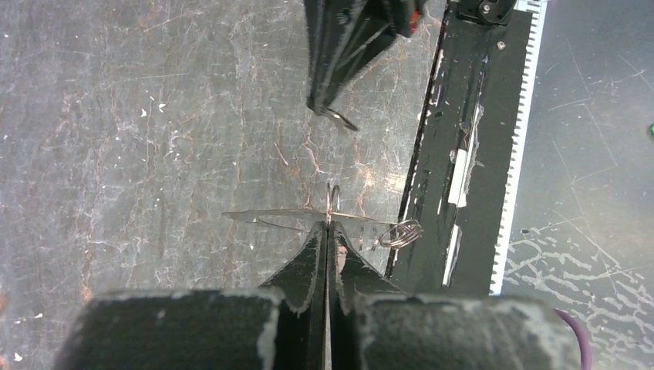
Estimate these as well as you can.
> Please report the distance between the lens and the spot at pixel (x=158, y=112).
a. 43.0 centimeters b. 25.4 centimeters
a
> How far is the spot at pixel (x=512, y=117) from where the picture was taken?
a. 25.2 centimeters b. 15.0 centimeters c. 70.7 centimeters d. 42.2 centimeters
d
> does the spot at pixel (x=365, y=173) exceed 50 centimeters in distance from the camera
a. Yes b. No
b
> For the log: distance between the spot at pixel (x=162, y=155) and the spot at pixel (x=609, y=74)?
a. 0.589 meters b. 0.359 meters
a
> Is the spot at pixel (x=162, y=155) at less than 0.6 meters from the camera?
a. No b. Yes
b
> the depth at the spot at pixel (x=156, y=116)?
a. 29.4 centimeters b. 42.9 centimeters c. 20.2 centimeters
b
